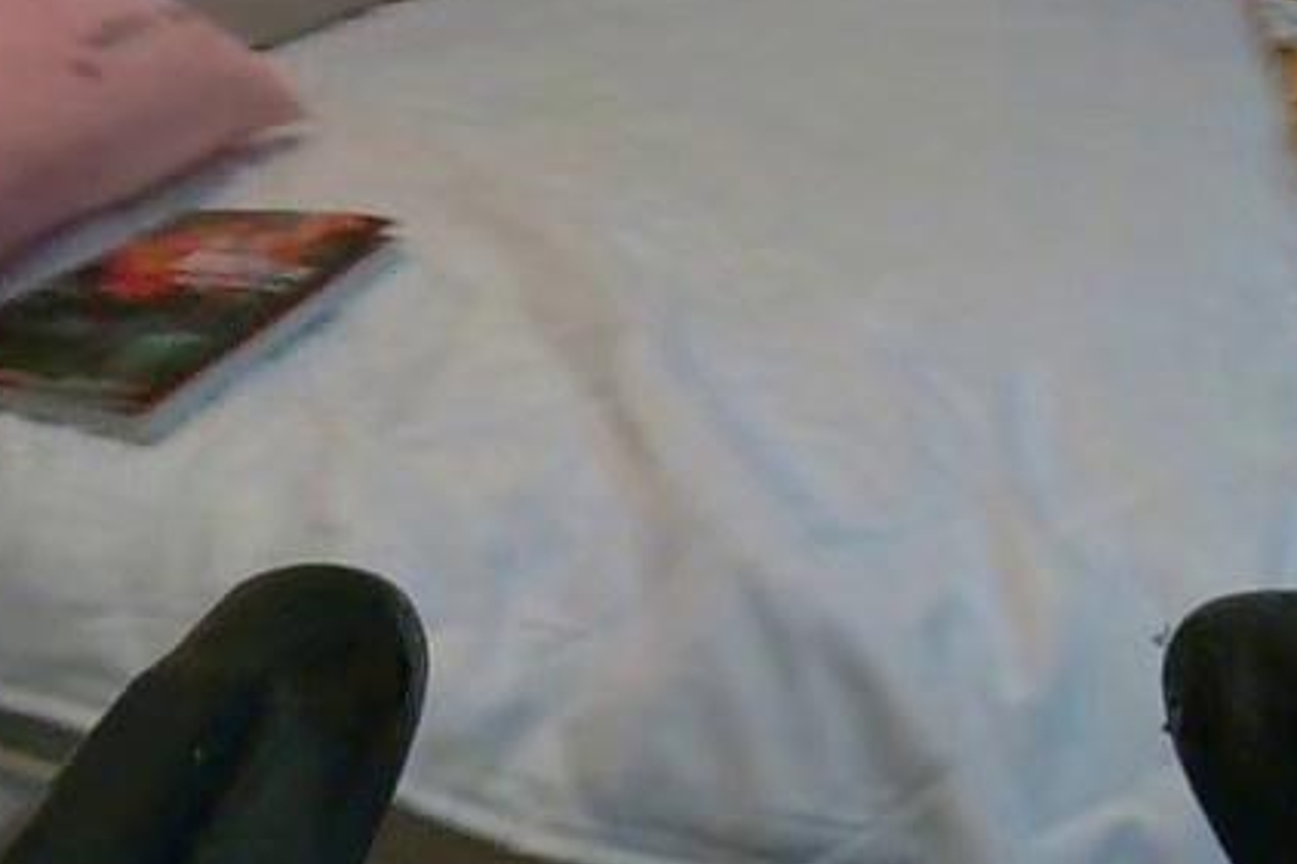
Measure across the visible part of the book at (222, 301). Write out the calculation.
Actual size ≈ 21.2 cm
Edges: (0, 408), (388, 222)
Size in the image = √((388 − 0)² + (408 − 222)²) = 430 px
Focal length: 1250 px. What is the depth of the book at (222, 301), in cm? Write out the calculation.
Distance from the camera = focal length × actual size ÷ size in the image = 1250 × 21.2 ÷ 430 = 61.6 cm
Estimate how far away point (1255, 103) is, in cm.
83.3
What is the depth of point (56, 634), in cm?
47.2
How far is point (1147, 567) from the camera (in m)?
0.419
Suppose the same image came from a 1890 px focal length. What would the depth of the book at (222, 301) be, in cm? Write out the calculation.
Distance from the camera = focal length × actual size ÷ size in the image = 1890 × 21.2 ÷ 430 = 93.2 cm
